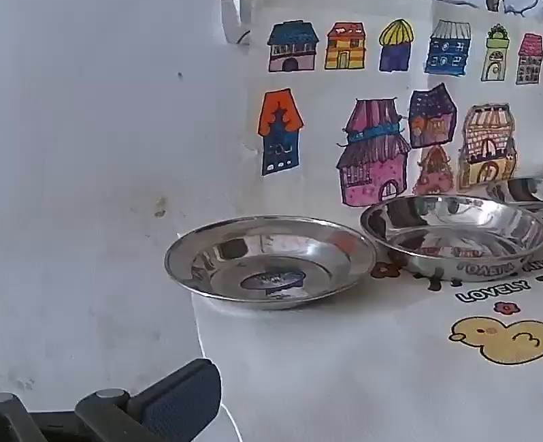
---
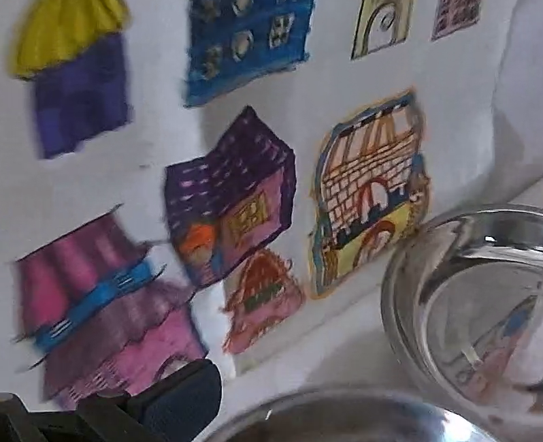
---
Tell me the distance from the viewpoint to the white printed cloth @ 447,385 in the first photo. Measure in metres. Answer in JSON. {"answer_m": 0.251}
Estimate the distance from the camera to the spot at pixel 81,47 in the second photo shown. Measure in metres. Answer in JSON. {"answer_m": 0.134}
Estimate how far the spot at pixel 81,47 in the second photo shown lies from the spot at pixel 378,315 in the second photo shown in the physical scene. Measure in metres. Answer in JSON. {"answer_m": 0.210}
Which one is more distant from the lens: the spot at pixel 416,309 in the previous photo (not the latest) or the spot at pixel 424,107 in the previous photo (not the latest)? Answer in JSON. {"answer": "spot at pixel 424,107 in the previous photo (not the latest)"}
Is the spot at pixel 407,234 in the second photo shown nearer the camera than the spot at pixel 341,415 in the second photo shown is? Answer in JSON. {"answer": false}
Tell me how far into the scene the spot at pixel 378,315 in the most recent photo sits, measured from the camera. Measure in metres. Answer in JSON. {"answer_m": 0.276}
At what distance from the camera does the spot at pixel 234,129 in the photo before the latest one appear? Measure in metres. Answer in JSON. {"answer_m": 0.470}
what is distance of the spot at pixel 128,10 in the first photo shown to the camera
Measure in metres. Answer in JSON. {"answer_m": 0.416}
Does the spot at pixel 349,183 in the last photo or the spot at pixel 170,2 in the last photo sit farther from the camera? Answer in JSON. {"answer": "spot at pixel 349,183 in the last photo"}
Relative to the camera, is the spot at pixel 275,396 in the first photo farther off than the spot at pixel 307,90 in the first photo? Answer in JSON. {"answer": false}
